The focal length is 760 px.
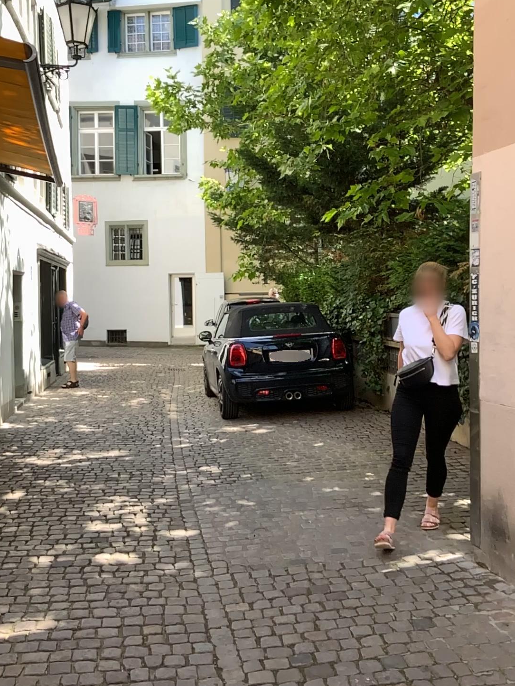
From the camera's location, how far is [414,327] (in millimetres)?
4476

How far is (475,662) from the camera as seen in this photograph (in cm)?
299

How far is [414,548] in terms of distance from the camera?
14.1 ft

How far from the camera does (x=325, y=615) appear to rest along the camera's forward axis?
348 centimetres

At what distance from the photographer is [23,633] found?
3346mm

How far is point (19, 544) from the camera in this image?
4537 mm

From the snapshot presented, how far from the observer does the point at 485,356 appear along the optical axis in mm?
3937

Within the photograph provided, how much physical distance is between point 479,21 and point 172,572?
10.9ft

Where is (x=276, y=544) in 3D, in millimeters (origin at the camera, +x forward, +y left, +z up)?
(4466, -109, -1173)

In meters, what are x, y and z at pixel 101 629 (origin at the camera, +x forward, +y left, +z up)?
(3.38, 0.68, -1.25)

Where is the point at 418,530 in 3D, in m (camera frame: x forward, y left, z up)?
(4.55, -0.96, -1.12)

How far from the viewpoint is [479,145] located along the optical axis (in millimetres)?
3981

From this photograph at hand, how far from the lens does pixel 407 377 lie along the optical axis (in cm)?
445
